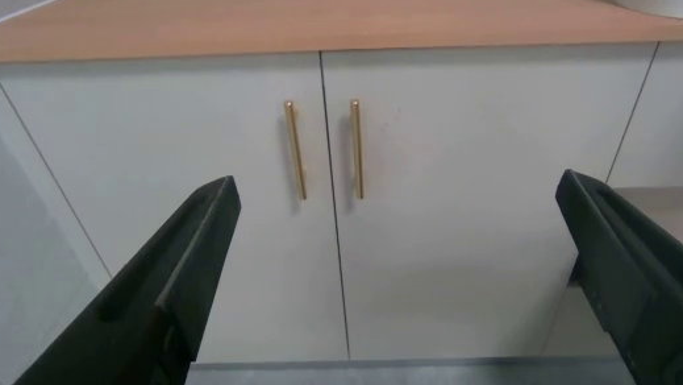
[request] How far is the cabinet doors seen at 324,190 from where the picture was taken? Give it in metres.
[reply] Roughly 0.641 m from the viewpoint.
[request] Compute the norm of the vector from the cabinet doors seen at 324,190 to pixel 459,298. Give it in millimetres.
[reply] Looks like 346 mm.
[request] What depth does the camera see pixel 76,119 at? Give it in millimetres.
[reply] Close to 586 mm.
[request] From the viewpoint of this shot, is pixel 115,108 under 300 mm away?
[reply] no
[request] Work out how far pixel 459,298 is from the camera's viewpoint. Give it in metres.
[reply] Depth: 0.782 m.
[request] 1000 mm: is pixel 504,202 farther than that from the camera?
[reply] no
